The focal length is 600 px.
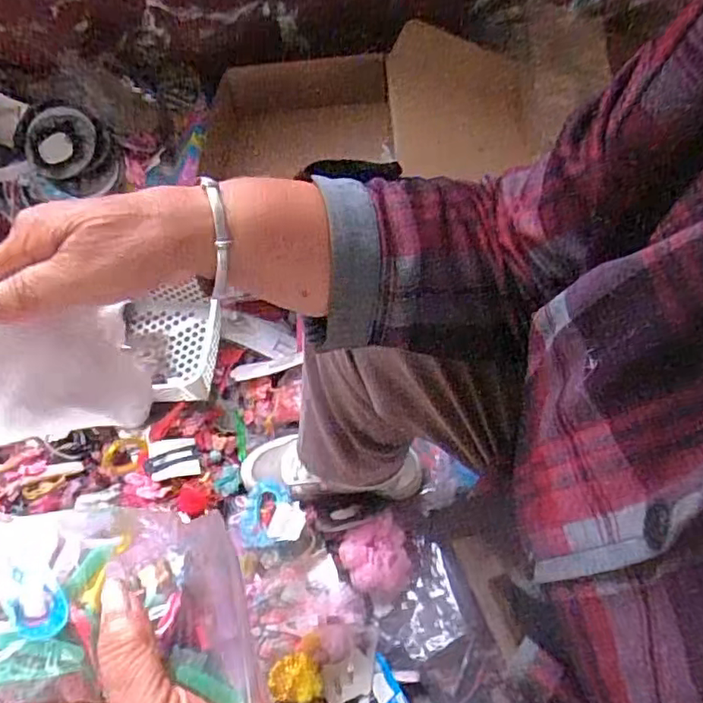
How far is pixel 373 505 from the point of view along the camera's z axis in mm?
797

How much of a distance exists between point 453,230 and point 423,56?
75.1cm

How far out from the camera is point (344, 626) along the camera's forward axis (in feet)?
2.208

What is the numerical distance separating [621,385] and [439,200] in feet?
0.518

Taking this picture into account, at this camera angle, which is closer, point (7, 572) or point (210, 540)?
point (7, 572)

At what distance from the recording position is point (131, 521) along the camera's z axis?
1.006ft

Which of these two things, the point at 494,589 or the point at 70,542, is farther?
the point at 494,589

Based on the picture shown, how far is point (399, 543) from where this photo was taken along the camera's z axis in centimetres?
76.4

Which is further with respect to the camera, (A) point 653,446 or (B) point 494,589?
(B) point 494,589

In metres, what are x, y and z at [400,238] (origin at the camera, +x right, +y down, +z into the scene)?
(0.028, -0.064, 0.335)

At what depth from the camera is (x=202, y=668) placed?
0.903 feet

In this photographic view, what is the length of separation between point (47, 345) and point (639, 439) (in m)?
0.287

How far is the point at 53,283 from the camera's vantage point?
266 millimetres

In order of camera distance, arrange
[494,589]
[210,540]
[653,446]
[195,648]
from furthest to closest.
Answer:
[494,589], [210,540], [195,648], [653,446]

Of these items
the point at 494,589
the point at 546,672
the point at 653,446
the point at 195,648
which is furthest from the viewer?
the point at 494,589

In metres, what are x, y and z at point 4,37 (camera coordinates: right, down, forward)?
(-0.593, -0.537, 1.018)

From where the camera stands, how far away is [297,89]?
1.001 metres

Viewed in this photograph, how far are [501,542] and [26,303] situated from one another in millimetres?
671

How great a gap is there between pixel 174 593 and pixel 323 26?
1193 millimetres

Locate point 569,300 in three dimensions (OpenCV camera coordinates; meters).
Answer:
(0.099, -0.023, 0.271)

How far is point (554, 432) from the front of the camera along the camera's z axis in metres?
0.282

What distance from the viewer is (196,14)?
1057 millimetres

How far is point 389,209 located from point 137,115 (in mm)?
763
